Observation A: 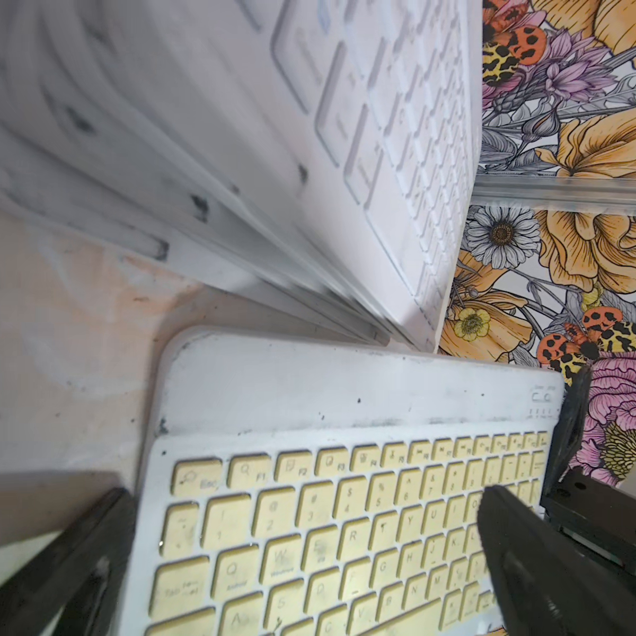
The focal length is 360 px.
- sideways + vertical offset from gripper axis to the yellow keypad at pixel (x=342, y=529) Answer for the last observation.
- Just 0.013 meters right and 0.053 meters down.
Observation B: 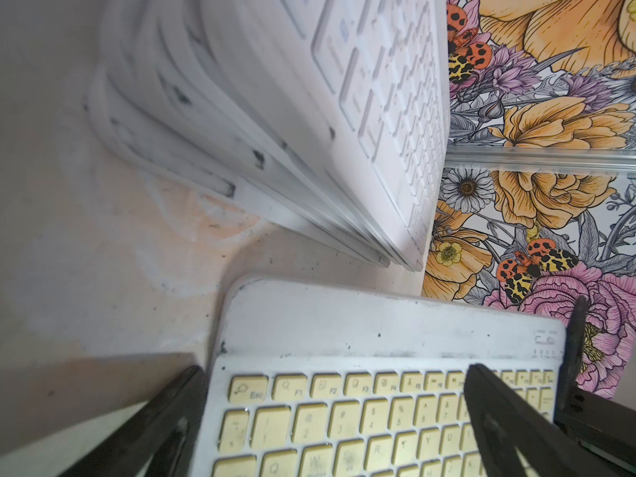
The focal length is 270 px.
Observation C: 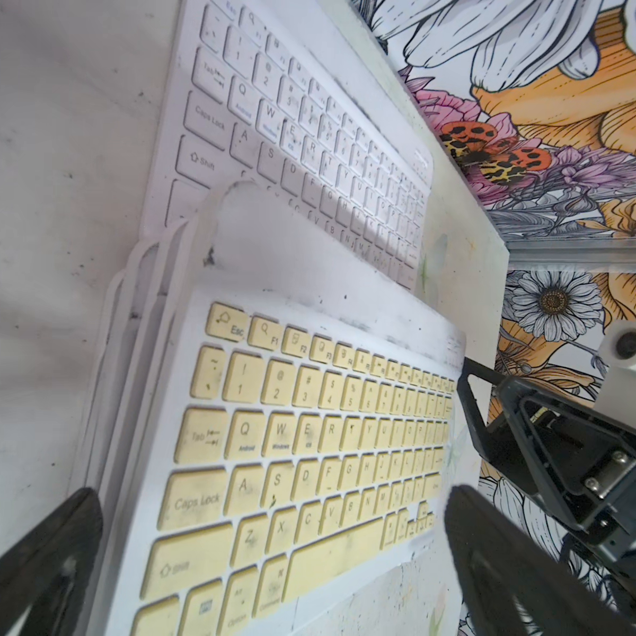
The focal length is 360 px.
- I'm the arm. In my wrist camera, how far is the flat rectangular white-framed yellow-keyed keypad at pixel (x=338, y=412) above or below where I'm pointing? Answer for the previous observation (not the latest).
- Target offset 0.031 meters down.
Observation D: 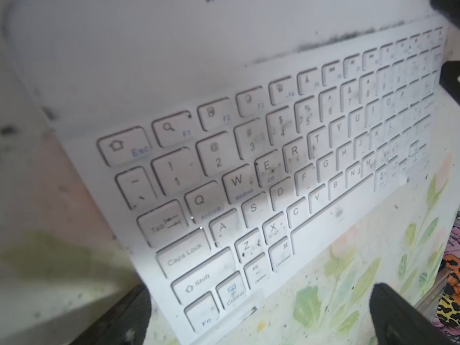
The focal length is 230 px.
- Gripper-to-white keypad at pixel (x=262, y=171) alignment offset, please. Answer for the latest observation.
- Correction is 0.001 meters left and 0.035 meters up.
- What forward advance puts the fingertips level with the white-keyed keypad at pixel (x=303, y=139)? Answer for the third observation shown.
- About 0.146 meters along the axis.
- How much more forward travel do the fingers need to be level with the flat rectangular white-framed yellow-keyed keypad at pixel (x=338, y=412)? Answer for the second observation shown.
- Roughly 0.008 meters.
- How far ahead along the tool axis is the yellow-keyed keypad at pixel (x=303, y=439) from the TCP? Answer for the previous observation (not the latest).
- About 0.033 meters, forward only.
